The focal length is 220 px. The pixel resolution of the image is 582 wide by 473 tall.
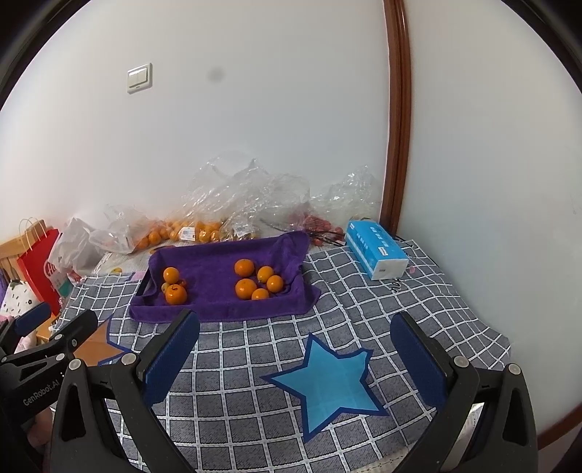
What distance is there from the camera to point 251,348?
12.66 inches

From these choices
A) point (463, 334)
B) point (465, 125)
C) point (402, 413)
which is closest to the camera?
point (402, 413)

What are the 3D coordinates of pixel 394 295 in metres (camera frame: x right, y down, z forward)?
(0.194, 0.093, 0.406)

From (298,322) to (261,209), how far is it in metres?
0.300

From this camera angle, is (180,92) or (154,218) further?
(154,218)

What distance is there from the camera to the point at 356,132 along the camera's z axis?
0.617 m

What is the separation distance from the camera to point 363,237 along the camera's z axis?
1.585ft

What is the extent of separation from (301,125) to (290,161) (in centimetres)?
11.6

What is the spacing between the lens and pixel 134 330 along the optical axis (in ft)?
1.038

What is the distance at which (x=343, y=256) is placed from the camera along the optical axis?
512mm

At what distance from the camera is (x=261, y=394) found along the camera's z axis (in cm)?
25.0

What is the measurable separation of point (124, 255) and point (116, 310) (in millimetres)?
249

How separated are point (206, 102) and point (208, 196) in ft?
0.911

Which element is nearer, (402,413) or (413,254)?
(402,413)

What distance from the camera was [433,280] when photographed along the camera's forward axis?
450mm

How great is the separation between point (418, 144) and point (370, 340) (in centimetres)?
57.2

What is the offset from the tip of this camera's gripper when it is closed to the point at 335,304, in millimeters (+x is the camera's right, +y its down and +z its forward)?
(70, 64, 259)

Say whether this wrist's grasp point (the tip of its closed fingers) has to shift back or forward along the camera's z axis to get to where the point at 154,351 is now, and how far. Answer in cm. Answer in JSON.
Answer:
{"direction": "back", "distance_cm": 6.1}

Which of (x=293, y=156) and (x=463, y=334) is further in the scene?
(x=293, y=156)

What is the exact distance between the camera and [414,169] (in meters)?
0.598

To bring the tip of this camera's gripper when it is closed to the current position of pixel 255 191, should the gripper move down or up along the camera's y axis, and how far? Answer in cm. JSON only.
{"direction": "up", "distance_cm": 18.3}

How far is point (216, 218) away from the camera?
0.604 meters

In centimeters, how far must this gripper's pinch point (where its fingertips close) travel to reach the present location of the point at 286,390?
20.2

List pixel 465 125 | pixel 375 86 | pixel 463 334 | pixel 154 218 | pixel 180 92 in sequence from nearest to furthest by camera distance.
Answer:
pixel 463 334, pixel 465 125, pixel 180 92, pixel 375 86, pixel 154 218

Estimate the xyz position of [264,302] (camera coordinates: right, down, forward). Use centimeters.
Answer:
(-5.2, 9.1, 36.7)

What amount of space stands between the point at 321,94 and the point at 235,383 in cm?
71.2

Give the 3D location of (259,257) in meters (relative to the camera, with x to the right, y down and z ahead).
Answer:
(-0.086, 0.023, 0.521)
